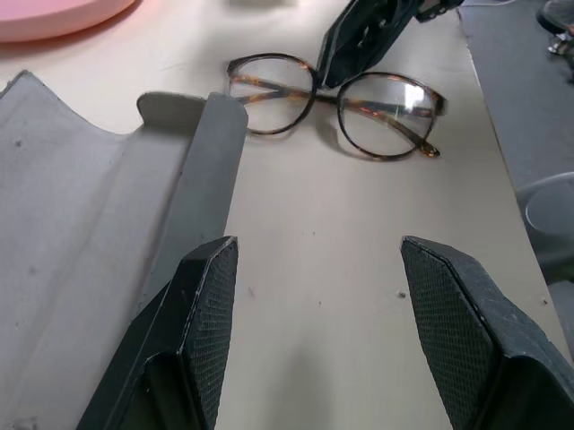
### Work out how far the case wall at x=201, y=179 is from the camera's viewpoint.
15.1 centimeters.

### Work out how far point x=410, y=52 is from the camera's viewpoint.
24.8 centimeters.

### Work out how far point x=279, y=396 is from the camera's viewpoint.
12.1 centimeters.

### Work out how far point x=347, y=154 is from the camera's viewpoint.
19.2 centimeters.

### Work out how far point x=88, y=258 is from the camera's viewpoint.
15.3 centimeters.

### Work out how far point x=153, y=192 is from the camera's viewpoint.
17.5 centimeters.

